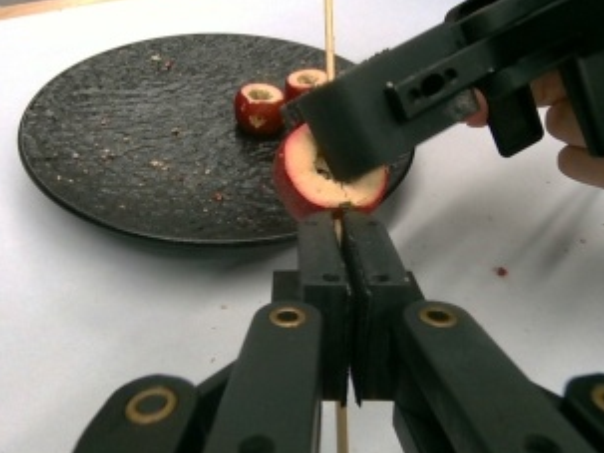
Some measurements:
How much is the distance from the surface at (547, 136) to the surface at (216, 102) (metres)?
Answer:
0.223 metres
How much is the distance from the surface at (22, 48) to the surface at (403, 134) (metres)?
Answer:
0.333 metres
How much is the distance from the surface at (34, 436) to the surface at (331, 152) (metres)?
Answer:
0.128 metres
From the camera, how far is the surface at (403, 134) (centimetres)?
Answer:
10.9 centimetres
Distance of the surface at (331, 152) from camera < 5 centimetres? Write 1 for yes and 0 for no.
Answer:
0
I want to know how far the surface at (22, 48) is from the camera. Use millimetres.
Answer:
317 millimetres
